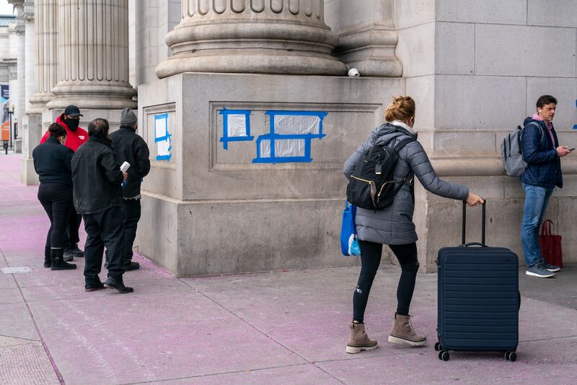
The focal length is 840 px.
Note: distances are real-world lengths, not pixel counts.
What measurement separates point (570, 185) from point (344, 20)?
3.54 metres

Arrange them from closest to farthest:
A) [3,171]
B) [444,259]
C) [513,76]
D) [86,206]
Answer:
[444,259] < [86,206] < [513,76] < [3,171]

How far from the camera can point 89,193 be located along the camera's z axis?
8320 millimetres

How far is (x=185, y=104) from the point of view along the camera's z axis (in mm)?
9125

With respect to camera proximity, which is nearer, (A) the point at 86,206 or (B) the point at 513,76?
(A) the point at 86,206

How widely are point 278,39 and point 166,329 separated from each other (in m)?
4.24

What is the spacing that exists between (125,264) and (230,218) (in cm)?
139

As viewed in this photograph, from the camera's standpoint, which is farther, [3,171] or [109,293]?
[3,171]

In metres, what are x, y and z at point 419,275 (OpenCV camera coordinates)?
(1.46, 0.92, 9.33)

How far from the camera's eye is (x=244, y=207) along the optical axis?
932 cm

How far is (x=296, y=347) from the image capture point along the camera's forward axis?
6.20m

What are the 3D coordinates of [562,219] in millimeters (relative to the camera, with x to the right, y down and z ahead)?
(3275, 319, 10039)

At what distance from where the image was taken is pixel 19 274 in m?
9.48

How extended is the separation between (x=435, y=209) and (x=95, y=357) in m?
4.66

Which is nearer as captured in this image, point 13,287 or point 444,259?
point 444,259

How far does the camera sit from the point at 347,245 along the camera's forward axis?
631 cm

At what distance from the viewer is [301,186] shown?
968 cm

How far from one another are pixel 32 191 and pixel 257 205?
1368cm

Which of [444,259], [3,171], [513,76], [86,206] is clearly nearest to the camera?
[444,259]

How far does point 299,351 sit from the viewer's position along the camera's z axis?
6105mm

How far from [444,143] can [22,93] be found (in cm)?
4945

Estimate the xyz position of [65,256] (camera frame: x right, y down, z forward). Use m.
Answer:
(-2.83, 0.81, 10.66)

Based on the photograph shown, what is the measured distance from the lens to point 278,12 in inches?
387
